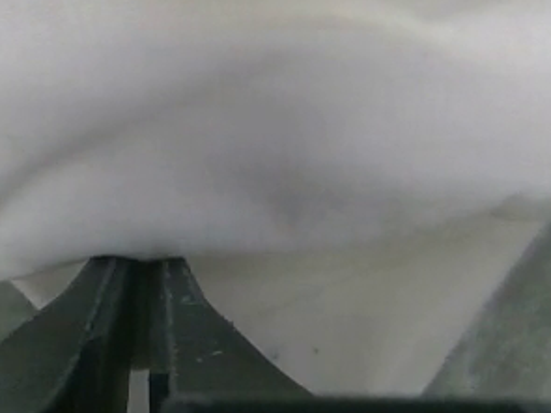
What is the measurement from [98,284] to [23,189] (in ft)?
0.109

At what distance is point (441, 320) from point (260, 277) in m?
0.052

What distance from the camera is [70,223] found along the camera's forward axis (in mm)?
137

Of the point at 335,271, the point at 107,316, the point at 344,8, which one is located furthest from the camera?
the point at 335,271

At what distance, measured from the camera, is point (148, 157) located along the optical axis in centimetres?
14.0

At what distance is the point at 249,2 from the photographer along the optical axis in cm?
13.9

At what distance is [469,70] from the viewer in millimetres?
159

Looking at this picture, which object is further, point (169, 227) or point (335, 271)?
point (335, 271)

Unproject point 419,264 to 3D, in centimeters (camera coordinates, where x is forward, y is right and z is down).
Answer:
(18.3, 3.4, 1.4)

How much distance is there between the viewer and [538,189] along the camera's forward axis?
166mm

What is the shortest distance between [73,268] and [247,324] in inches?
1.71

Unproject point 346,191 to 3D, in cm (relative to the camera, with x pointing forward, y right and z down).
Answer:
(15.4, 1.4, -0.3)

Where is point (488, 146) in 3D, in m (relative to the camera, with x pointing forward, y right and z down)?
(0.160, 0.044, -0.013)

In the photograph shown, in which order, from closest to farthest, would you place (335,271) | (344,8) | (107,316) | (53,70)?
(107,316) < (53,70) < (344,8) < (335,271)

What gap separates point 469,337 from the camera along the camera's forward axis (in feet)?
0.687

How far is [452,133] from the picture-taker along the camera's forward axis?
0.517 feet

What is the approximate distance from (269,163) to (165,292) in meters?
0.044

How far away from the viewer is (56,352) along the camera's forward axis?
0.280 feet

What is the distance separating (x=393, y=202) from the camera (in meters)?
0.158

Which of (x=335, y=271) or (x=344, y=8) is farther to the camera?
(x=335, y=271)

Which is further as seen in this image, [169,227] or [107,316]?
[169,227]

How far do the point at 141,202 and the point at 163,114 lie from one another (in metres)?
0.018

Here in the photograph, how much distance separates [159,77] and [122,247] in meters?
0.034
